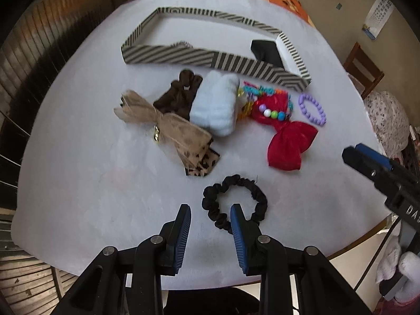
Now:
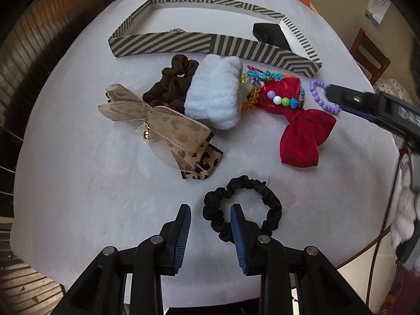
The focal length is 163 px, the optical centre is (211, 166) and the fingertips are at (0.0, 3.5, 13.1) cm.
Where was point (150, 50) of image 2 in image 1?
[159, 60]
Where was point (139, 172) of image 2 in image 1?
[147, 169]
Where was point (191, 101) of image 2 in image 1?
[196, 111]
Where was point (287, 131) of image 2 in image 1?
[274, 139]
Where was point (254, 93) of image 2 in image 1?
[248, 106]
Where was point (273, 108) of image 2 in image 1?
[263, 119]
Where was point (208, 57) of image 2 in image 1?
[211, 73]
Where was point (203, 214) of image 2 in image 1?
[202, 204]
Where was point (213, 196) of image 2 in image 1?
[211, 190]
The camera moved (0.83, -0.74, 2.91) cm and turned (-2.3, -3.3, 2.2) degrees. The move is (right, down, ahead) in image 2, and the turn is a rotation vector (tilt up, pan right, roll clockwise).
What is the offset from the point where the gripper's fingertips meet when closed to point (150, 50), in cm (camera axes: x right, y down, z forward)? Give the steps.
In image 1: (159, 60)
Lens distortion: too large to triangulate
Estimated depth ≈ 17.2 cm
Right of the camera ≈ -8.5 cm
Down from the camera ≈ -16.3 cm
From the fingertips = (right, down, depth) - fingertips = (-8.5, -16.3, 17.2) - (0.0, 3.5, 13.1) = (-8.5, -19.8, 4.1) cm
If I closed now, would that point be between the fingertips? no
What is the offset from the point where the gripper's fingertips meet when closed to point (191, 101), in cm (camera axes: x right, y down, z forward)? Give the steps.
In image 1: (196, 111)
Lens distortion: small
Corrected for the turn = (196, 111) rotated by (2.3, 3.3, -2.2) degrees = (203, 104)
Disparity in x = 203 - 191 = 12 px
Pixels from centre = 203 - 211 = -8 px
Depth = (focal length · move right - pixels from centre · move ahead) / disparity = (163 · 0.83 - (-8) · 2.91) / 12 = (135.29 - (-23.28)) / 12 = 158.57 / 12 = 13.2 cm
Right of the camera ≈ -1.7 cm
Down from the camera ≈ -5.6 cm
From the fingertips = (right, down, depth) - fingertips = (-1.7, -5.6, 13.2) - (0.0, 3.5, 13.1) = (-1.7, -9.1, 0.1) cm
If I closed now, would that point be between the fingertips? no
